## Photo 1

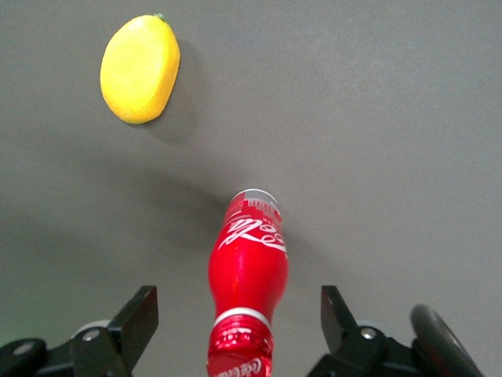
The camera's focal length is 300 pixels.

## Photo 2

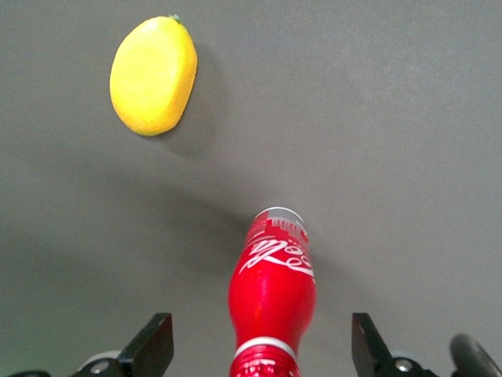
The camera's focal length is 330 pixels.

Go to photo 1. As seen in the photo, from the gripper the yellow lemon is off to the left.
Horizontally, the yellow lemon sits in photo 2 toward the left.
